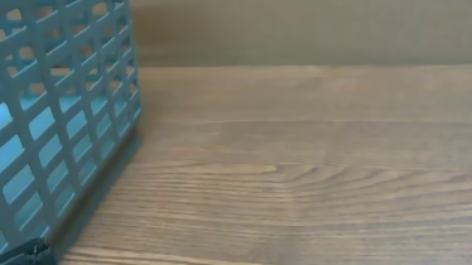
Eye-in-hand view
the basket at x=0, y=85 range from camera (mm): 238
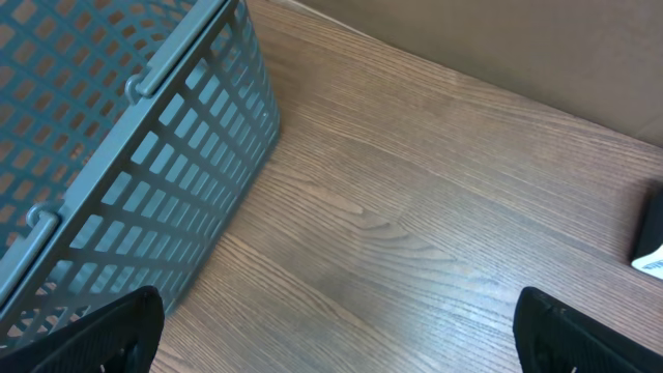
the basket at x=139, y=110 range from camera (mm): 224
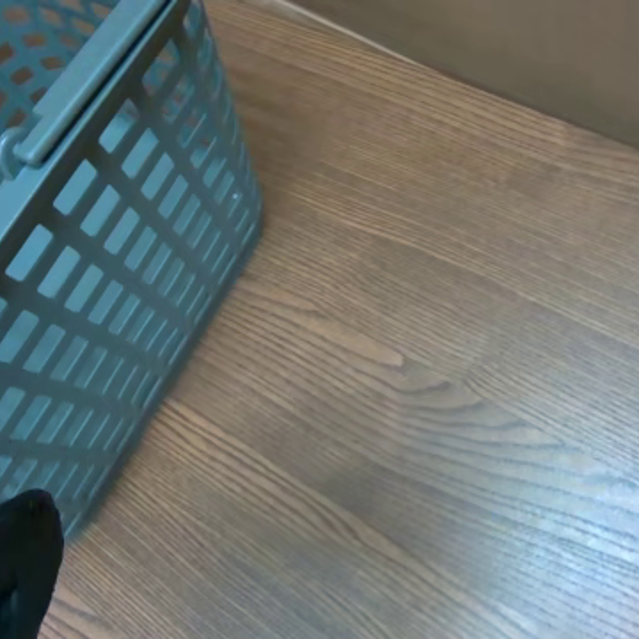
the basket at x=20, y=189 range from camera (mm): 223
